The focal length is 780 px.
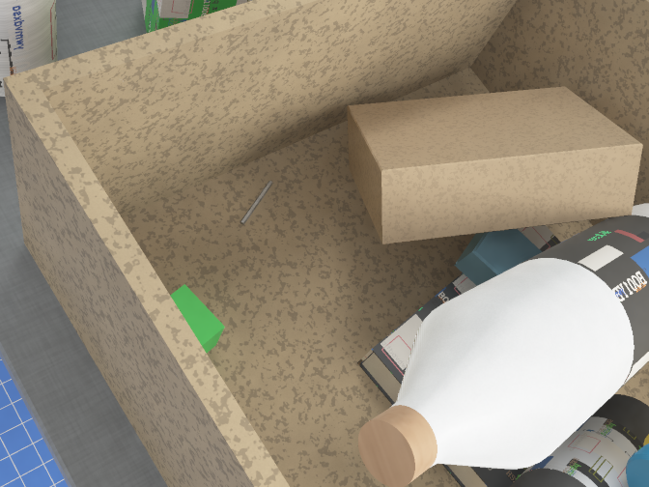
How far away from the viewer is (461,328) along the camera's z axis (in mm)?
357

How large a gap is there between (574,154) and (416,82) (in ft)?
0.613

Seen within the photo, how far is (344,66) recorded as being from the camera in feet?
1.698

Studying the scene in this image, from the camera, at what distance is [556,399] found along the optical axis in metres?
0.344

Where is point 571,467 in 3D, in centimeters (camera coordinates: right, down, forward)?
(13.8, 12.5, 43.0)

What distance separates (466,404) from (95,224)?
0.576 feet

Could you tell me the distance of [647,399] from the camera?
1.876ft

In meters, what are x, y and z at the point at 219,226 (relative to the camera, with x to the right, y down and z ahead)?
(-0.072, -0.012, 0.537)

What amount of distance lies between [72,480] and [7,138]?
228 mm

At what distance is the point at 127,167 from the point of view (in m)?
0.465

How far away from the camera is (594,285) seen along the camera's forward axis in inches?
15.67

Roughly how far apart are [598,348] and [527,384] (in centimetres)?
5.5

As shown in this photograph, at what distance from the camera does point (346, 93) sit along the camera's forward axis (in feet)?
1.834

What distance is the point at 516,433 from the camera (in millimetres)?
341
